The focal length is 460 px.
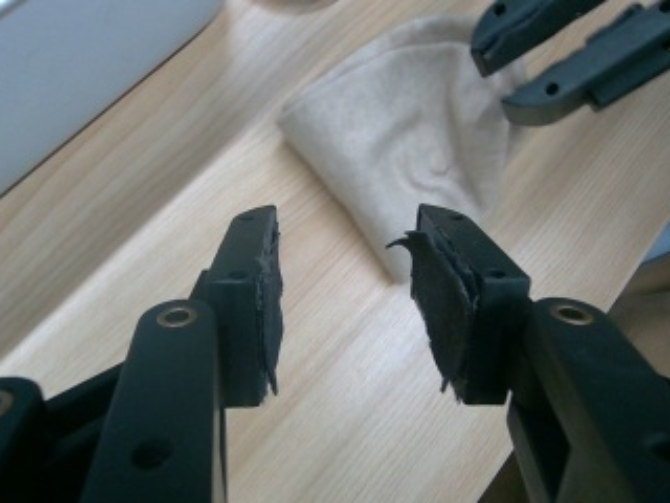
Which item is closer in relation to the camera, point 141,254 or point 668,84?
point 141,254

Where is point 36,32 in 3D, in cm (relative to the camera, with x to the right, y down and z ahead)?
(-8.0, -5.9, 11.7)

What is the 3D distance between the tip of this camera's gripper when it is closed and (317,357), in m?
0.084

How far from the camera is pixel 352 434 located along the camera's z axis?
7.14 inches

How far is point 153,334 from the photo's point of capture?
2.77 inches

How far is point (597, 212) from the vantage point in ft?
0.753

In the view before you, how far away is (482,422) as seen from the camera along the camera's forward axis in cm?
19.5

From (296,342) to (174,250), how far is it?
61 mm

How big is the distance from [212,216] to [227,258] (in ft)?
0.336

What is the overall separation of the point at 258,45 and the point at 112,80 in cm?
6.9

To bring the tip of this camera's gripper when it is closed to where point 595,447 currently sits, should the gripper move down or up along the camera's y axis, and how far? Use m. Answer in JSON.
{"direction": "down", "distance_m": 0.021}

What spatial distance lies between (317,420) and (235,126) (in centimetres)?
12.7

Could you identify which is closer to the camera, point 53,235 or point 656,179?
point 53,235

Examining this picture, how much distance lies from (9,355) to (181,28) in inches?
5.50

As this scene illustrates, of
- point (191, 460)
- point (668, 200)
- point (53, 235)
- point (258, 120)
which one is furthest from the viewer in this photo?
point (668, 200)

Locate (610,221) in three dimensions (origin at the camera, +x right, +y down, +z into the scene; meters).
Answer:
(0.137, -0.015, 0.230)

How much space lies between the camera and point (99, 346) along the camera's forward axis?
16.6cm

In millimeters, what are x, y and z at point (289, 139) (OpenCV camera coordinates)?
(-19, -48, 194)

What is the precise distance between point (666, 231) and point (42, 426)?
0.350 metres

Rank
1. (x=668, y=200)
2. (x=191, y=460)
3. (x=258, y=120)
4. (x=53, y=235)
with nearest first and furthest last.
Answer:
1. (x=191, y=460)
2. (x=53, y=235)
3. (x=258, y=120)
4. (x=668, y=200)

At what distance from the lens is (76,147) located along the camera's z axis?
6.97 inches

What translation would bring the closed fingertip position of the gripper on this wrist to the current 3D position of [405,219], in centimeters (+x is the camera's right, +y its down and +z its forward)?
(2.5, -1.6, 8.8)

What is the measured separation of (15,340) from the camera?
15.9cm

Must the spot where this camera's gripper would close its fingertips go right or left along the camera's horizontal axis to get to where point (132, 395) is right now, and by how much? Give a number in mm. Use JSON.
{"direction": "left", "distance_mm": 32}

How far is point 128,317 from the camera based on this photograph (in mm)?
170

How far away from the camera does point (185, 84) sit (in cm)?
19.3

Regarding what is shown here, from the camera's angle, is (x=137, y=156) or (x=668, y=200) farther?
(x=668, y=200)
